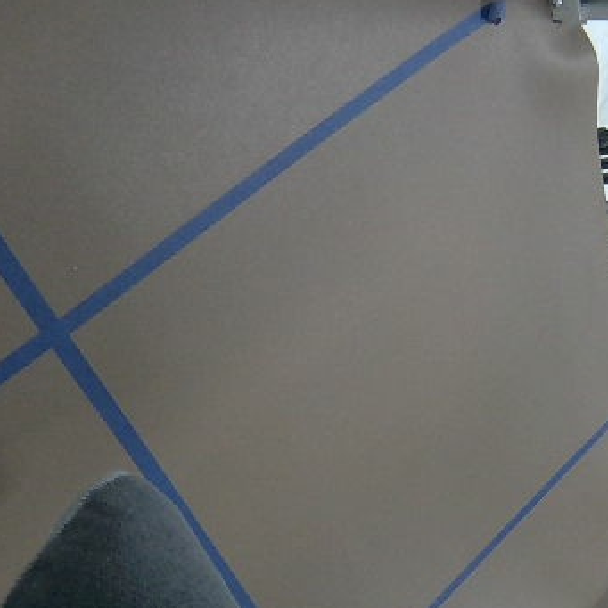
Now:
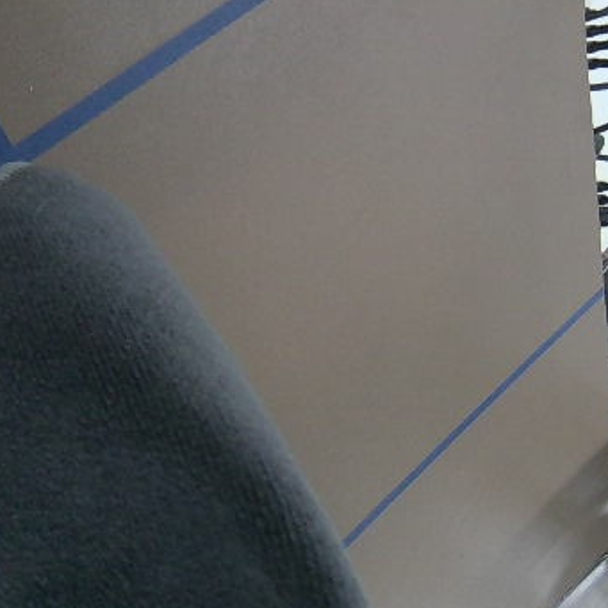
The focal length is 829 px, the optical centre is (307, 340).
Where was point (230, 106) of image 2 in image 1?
[258, 263]
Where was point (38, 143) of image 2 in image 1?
[81, 314]
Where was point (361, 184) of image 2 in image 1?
[385, 319]
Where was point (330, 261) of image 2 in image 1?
[358, 392]
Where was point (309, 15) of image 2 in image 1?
[329, 175]
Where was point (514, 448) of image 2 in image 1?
[554, 555]
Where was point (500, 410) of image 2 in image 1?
[537, 519]
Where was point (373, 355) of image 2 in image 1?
[405, 476]
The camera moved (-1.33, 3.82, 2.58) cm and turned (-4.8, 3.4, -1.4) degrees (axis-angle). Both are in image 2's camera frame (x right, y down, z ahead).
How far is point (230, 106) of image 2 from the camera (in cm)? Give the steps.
Match in image 1: (258, 263)
Lens distortion: small
Without the rotation = (258, 263) rotated by (4.8, -3.4, 1.4) degrees = (210, 190)
Parallax in y = 190 - 106 = 84 px
Pixels from centre = 190 - 340 = -150 px
Depth = (focal length * move down - pixels from centre * move ahead) / parallax = (829 * 3.82 - (-150) * 2.58) / 84 = (3166.78 - (-387)) / 84 = 3553.78 / 84 = 42.3 cm
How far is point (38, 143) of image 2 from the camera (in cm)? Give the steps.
Match in image 1: (81, 314)
Lens distortion: small
Without the rotation = (81, 314) rotated by (4.8, -3.4, 1.4) degrees = (27, 237)
Parallax in y = 237 - 143 = 94 px
Pixels from centre = 237 - 340 = -103 px
Depth = (focal length * move down - pixels from centre * move ahead) / parallax = (829 * 3.82 - (-103) * 2.58) / 94 = (3166.78 - (-265.74)) / 94 = 3432.52 / 94 = 36.5 cm
